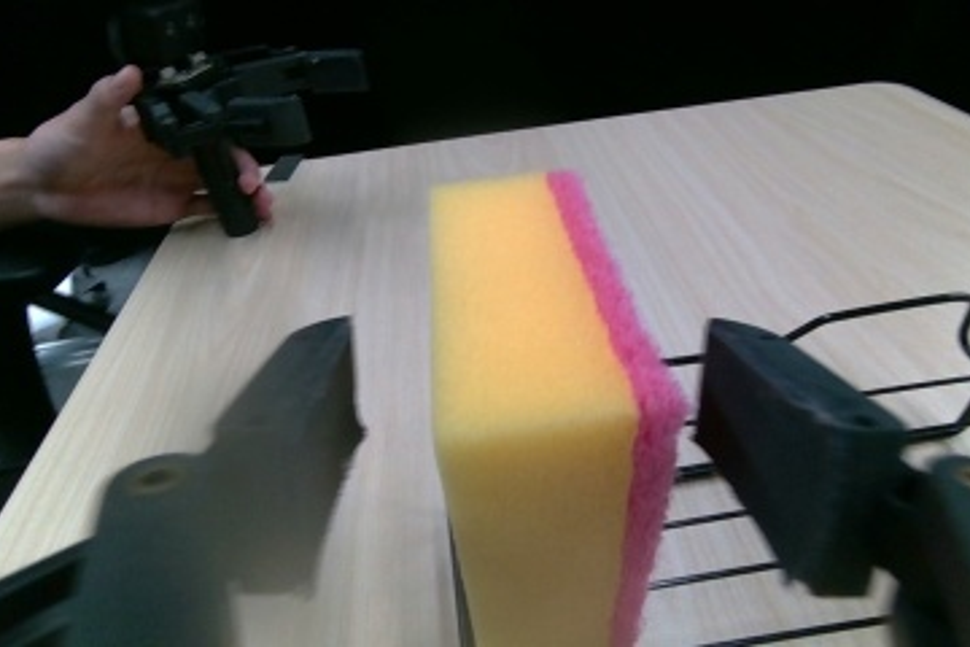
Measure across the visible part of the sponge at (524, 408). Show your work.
True size ≈ 3.0 cm
Edge pixels: (435, 408), (685, 408)
Apparent size = 685 - 435 = 250 px
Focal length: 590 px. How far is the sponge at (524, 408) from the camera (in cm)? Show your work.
Depth = focal length × true size / apparent size = 590 × 3.0 / 250 = 7.1 cm
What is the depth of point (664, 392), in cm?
7.1
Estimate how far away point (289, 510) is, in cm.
7.0
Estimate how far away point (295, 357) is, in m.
0.089
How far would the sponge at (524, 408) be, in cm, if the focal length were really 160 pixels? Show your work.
Depth = focal length × true size / apparent size = 160 × 3.0 / 250 = 1.9 cm
